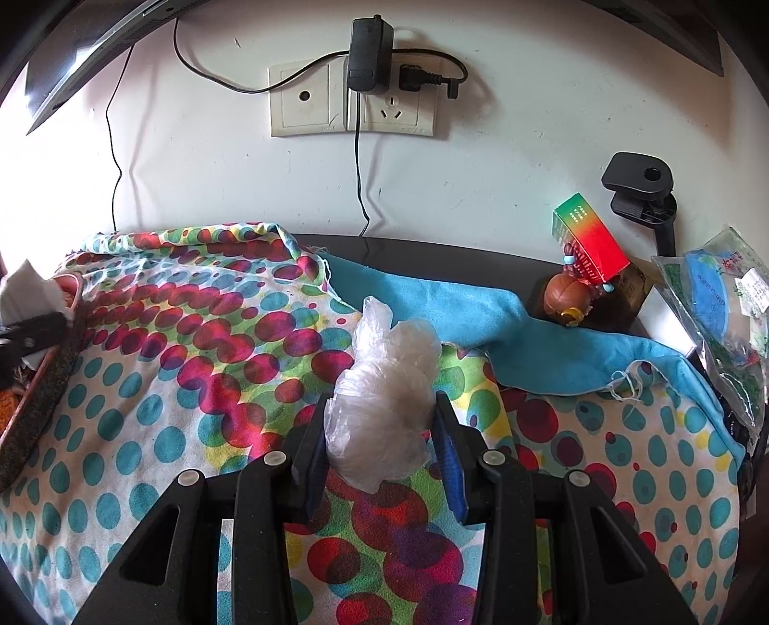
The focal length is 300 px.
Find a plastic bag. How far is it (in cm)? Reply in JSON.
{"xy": [378, 415], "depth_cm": 9.1}
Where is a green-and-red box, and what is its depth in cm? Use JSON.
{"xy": [577, 226], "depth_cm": 19.0}
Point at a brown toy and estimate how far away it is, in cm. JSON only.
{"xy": [567, 296], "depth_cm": 20.1}
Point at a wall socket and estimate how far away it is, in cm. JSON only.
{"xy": [393, 111], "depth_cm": 22.6}
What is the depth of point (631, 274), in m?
0.253
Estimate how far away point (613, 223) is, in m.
0.262
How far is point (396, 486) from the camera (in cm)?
12.9
